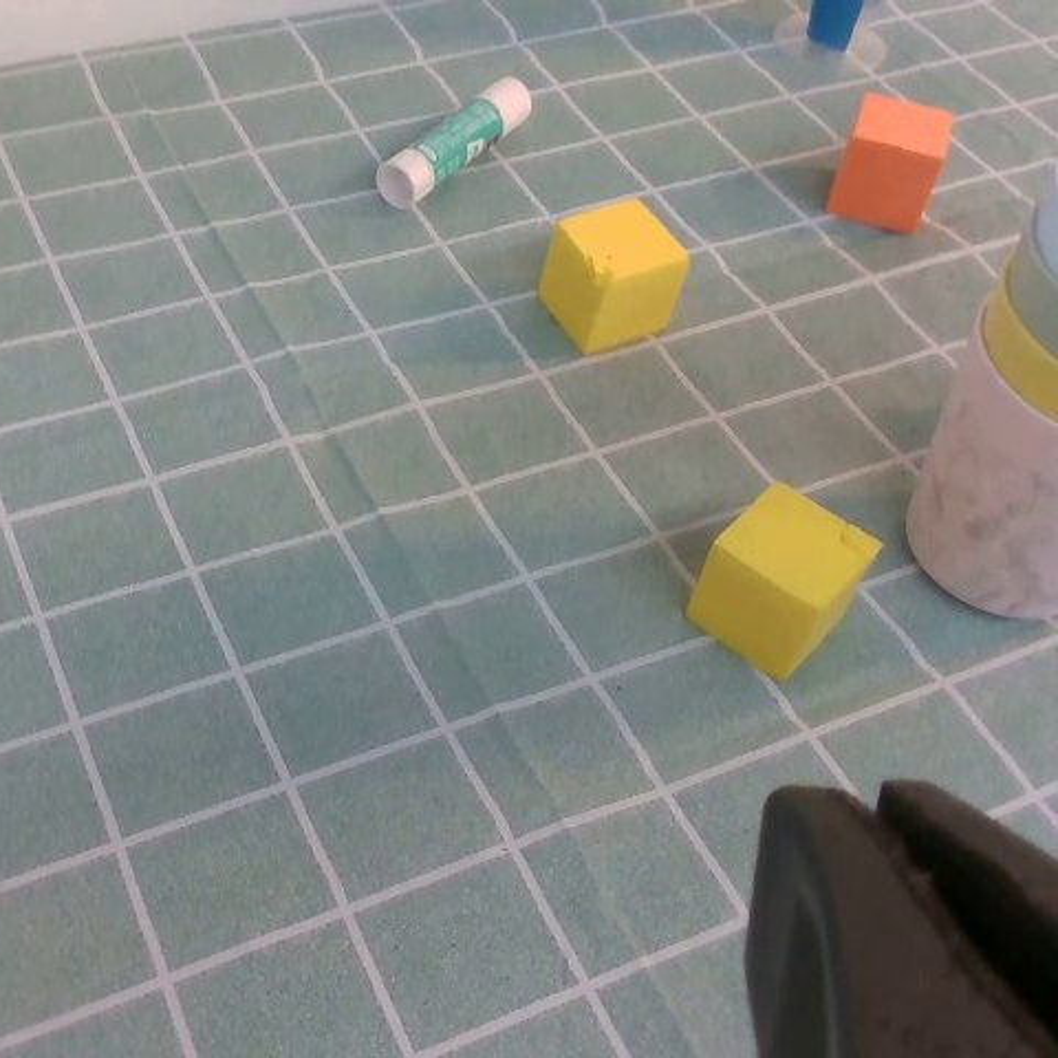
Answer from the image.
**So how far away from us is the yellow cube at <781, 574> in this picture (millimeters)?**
375 millimeters

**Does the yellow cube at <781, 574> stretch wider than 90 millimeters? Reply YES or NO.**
NO

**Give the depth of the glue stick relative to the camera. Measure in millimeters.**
548 millimeters

